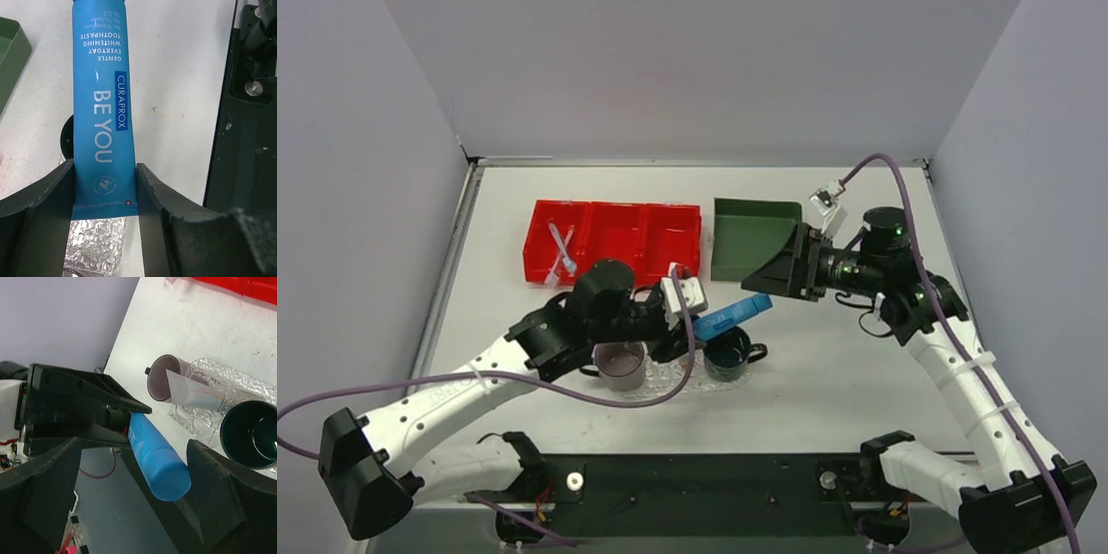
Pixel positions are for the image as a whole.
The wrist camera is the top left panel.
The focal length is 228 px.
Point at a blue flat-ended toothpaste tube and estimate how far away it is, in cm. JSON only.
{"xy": [102, 86], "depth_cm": 12.1}
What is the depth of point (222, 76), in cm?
40.1
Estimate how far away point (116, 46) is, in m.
0.119
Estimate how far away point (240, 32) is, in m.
0.410
